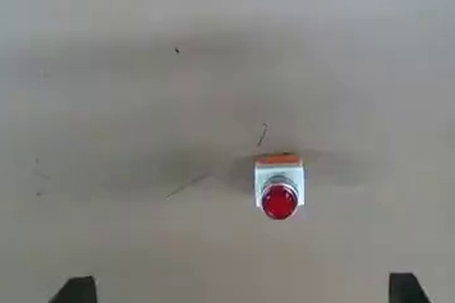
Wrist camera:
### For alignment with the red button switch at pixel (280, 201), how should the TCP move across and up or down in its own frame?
Right: 1 centimeter; down: 3 centimeters

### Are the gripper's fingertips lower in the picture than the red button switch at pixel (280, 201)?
Yes

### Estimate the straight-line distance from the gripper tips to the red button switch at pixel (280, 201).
Approximately 19 centimeters

